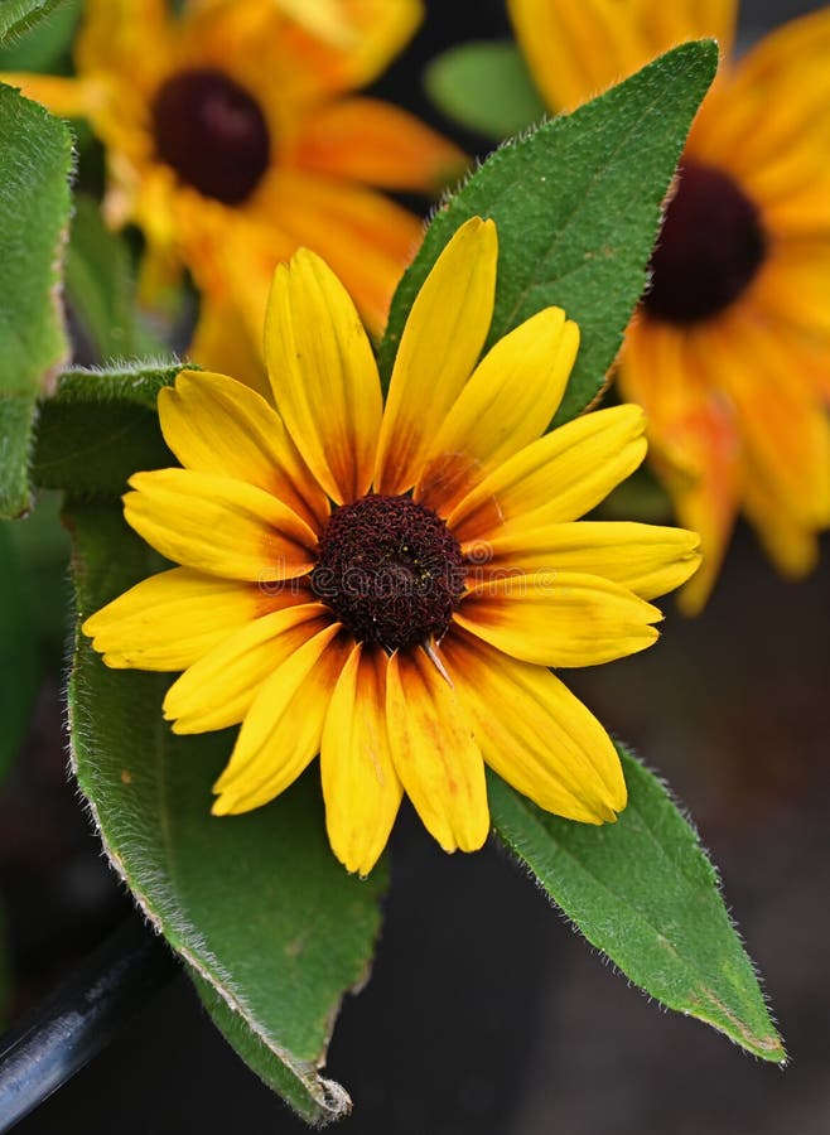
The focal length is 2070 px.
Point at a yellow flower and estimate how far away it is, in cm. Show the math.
Position in the image: (396, 561)
Endpoints: (310, 254), (376, 859)
Size in pixels = sqrt((376 - 310)**2 + (859 - 254)**2) = 609 px
Physical size ~ 6.7 cm
Distance from the camera = focal length * physical size / size in pixels = 2070 * 6.7 / 609 = 22.8 cm
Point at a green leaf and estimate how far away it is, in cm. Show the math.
Position in the image: (213, 863)
Endpoints: (67, 515), (344, 1105)
Size in pixels = sqrt((344 - 67)**2 + (1105 - 515)**2) = 652 px
Physical size ~ 7.8 cm
Distance from the camera = focal length * physical size / size in pixels = 2070 * 7.8 / 652 = 24.8 cm
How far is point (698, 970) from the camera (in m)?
0.23
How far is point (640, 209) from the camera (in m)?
0.24
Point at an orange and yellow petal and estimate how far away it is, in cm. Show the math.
Position in the image: (438, 351)
Endpoints: (385, 492), (483, 222)
Size in pixels = sqrt((483 - 385)**2 + (492 - 222)**2) = 287 px
Physical size ~ 3.2 cm
Distance from the camera = focal length * physical size / size in pixels = 2070 * 3.2 / 287 = 23.1 cm
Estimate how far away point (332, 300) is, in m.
0.23
